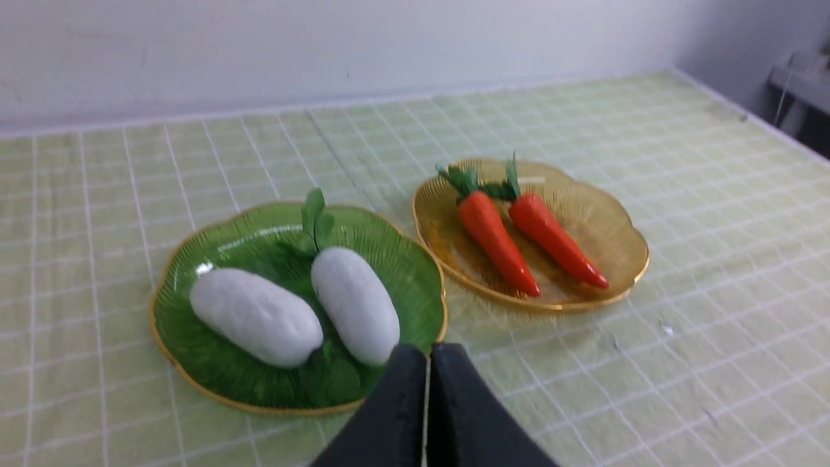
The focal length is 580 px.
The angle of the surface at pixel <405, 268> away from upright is 46 deg.
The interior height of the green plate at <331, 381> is 4 cm.
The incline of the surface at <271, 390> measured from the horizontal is 4 deg.
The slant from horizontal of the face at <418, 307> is 43 deg.
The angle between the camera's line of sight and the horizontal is 39 deg.
